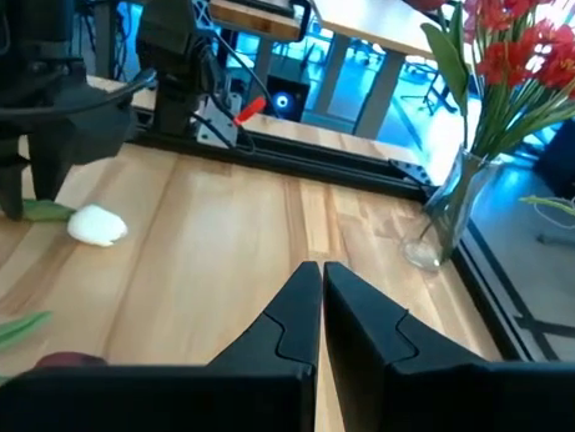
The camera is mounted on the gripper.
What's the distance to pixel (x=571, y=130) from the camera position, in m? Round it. About 3.01 m
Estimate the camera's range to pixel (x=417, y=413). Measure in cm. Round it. About 5 cm
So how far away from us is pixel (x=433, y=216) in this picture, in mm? About 453 mm
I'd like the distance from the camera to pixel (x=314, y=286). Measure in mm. About 88 mm
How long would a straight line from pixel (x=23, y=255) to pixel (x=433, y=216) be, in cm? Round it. About 40 cm
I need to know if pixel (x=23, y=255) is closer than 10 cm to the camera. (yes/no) No
